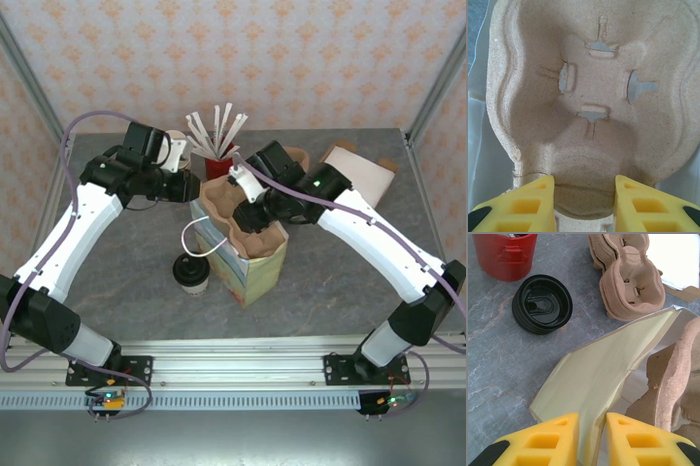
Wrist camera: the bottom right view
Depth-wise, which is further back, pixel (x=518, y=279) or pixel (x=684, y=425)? Looks like pixel (x=518, y=279).
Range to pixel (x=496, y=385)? About 31.1 cm from the camera.
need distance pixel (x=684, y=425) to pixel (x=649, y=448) That's roughly 10.8 cm.
